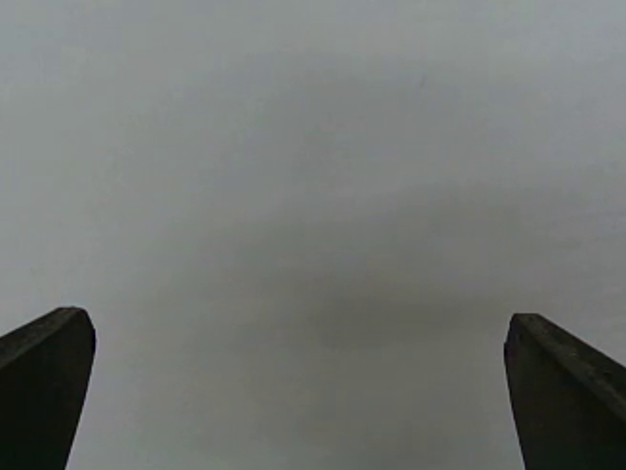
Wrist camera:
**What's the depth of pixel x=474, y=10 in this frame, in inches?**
Around 10.5 inches

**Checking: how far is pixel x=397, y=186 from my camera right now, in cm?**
Around 29.0 centimeters

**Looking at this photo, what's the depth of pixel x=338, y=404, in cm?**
Around 31.9 centimeters

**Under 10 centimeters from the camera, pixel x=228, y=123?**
No

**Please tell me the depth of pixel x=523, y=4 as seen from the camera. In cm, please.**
Around 26.4 centimeters

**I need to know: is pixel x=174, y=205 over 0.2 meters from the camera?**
Yes

